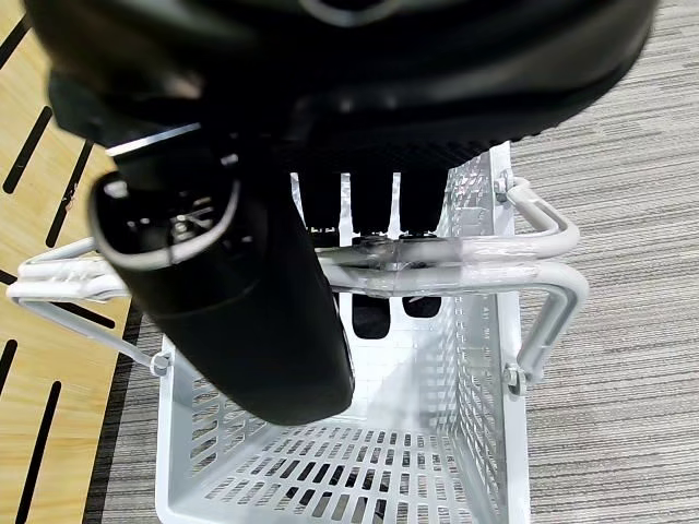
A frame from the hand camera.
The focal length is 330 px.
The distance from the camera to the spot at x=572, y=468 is 50 centimetres.
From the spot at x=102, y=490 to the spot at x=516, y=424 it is 72 centimetres.
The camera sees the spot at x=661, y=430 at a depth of 49 centimetres.
